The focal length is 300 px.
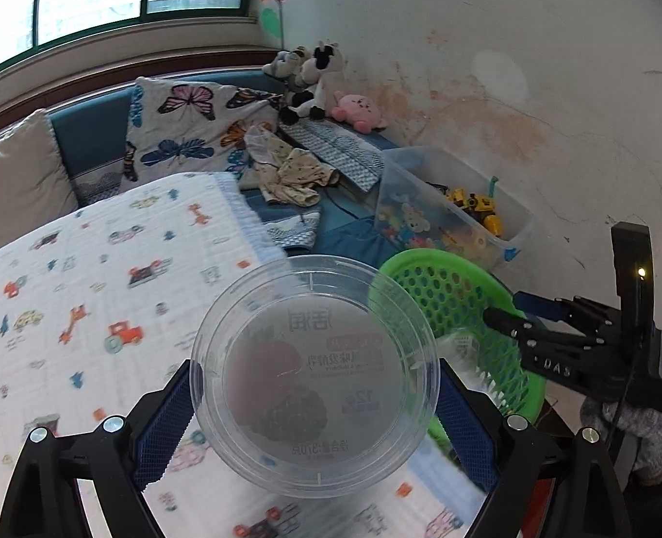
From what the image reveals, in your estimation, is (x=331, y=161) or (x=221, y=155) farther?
(x=331, y=161)

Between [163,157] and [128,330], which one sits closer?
[128,330]

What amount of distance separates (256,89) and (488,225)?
1.018m

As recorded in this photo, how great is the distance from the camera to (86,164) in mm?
749

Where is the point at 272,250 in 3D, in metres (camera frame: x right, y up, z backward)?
(-0.070, 0.023, -0.353)

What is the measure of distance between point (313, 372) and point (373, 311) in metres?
0.036

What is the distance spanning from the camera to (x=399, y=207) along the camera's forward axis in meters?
0.818

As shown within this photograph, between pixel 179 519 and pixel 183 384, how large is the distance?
15.7 cm

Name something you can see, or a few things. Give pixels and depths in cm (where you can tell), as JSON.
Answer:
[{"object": "clear plastic tub", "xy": [314, 378]}, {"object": "basket", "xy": [455, 310], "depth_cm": 44.2}]

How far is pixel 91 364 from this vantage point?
0.203 m

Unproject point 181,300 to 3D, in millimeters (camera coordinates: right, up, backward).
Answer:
(-153, -31, -279)

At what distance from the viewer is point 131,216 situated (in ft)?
1.154

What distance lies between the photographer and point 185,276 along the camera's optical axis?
0.301 m

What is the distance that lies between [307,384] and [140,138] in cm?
105.9

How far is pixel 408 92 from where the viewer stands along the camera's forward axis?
0.927 m

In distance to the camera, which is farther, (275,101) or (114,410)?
(275,101)

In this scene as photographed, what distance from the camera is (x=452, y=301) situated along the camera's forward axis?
17.24 inches

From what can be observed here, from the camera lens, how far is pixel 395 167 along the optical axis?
0.741 m
